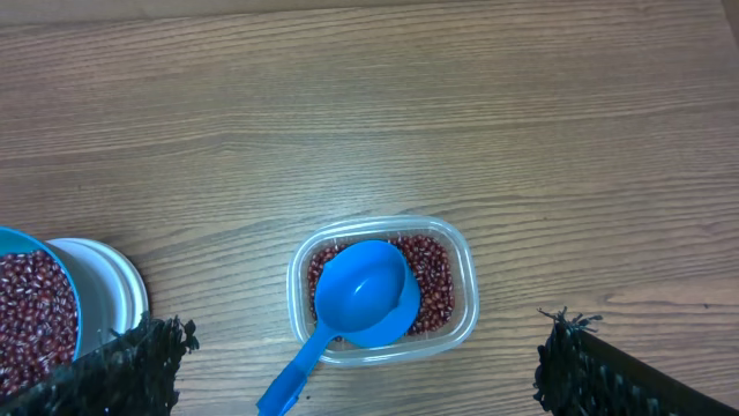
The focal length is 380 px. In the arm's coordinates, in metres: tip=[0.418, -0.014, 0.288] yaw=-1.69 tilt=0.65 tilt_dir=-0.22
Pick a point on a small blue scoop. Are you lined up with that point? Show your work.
Small blue scoop: at (367, 292)
Where the gripper would land if lowered straight down: (347, 306)
Offset right in the image ≈ 0.015 m
Offset up in the image ≈ 0.011 m
Image right, in the arm's axes = (cos(yaw), sin(yaw)) = (cos(-1.69), sin(-1.69)) = (-0.119, -0.993)
Image up, in the arm's axes = (-sin(yaw), cos(yaw)) = (0.993, -0.119)
Move = offset right × image right + offset up × image up = 0.015 × (-0.119, -0.993) + 0.011 × (0.993, -0.119) = (0.009, -0.016) m
Target = tip + move = (0.418, -0.014) + (0.009, -0.016) = (0.427, -0.030) m
Length of the move = √(0.009² + (-0.016)²) = 0.018 m
Lined up (within 0.02 m)? 0.018 < 0.02, so yes
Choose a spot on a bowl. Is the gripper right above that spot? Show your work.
Bowl: at (413, 347)
Where the gripper would land if lowered straight down: (347, 306)
Offset right in the image ≈ 0.057 m
Offset up in the image ≈ -0.033 m
Image right, in the arm's axes = (cos(yaw), sin(yaw)) = (cos(-1.69), sin(-1.69)) = (-0.119, -0.993)
Image up, in the arm's axes = (-sin(yaw), cos(yaw)) = (0.993, -0.119)
Move = offset right × image right + offset up × image up = 0.057 × (-0.119, -0.993) + (-0.033) × (0.993, -0.119) = (-0.040, -0.053) m
Target = tip + move = (0.418, -0.014) + (-0.040, -0.053) = (0.378, -0.067) m
Length of the move = √((-0.040)² + (-0.053)²) = 0.066 m
Lined up (within 0.02 m)? 0.066 ≥ 0.02, so no
